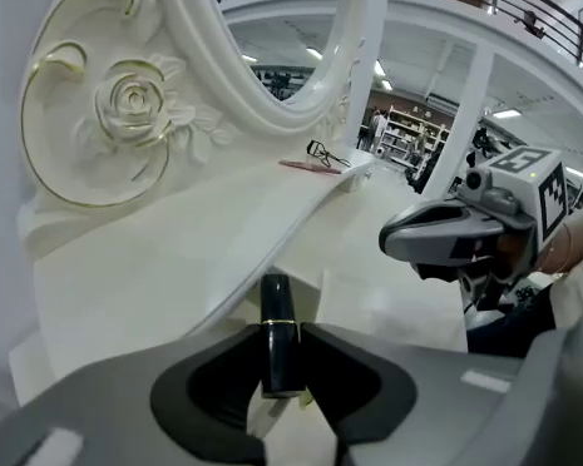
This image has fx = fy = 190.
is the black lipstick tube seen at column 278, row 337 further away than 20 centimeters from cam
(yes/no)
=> No.
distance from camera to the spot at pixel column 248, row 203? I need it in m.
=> Approximately 0.192 meters.
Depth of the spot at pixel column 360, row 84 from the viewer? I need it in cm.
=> Approximately 59.4 centimeters.
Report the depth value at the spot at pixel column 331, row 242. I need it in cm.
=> Approximately 31.7 centimeters.
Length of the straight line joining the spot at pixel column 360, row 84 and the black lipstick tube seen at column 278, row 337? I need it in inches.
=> Approximately 33.3 inches.
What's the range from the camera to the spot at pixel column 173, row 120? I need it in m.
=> Approximately 0.140 meters.
